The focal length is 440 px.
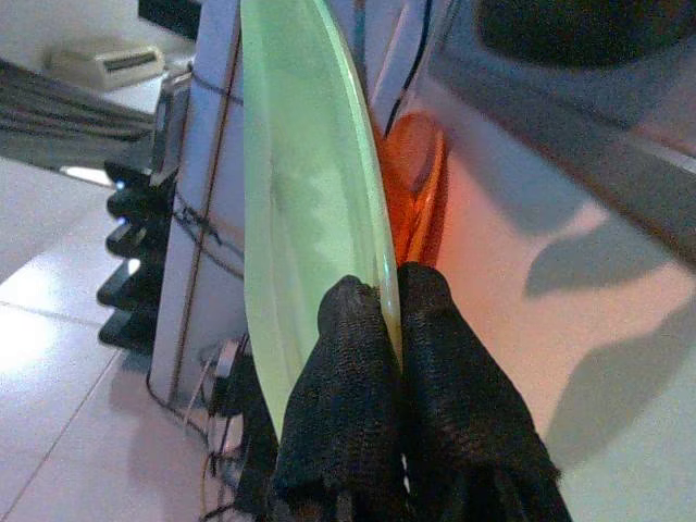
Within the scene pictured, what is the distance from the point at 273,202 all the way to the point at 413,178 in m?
0.157

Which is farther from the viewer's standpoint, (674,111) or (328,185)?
(328,185)

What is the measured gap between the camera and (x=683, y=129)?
113mm

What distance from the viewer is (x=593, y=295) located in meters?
0.130

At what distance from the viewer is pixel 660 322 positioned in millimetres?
106

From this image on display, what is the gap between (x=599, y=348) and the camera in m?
0.123

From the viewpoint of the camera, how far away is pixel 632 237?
11.9cm

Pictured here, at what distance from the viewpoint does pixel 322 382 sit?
6.5 centimetres

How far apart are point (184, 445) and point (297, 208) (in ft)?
2.121

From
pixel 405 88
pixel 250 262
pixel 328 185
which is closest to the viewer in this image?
pixel 328 185

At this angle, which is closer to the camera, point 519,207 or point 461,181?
point 519,207

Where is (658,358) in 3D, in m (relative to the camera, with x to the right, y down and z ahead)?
(0.075, 0.022, 0.105)

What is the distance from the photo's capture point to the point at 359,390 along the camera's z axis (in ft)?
0.206

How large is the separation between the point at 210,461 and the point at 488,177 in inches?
22.95

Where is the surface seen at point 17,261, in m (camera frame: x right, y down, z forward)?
(-0.705, -0.013, 0.921)

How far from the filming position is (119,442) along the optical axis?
2.241 feet

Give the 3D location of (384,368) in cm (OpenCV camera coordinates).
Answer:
(0.5, 1.5, 6.6)

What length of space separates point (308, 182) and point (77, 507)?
26.38 inches

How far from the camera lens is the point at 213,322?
674mm

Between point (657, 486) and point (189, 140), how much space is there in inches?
20.46

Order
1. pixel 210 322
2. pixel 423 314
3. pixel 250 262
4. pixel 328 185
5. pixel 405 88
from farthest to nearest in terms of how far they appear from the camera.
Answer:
pixel 210 322, pixel 405 88, pixel 250 262, pixel 328 185, pixel 423 314

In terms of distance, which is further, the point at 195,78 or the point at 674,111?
the point at 195,78
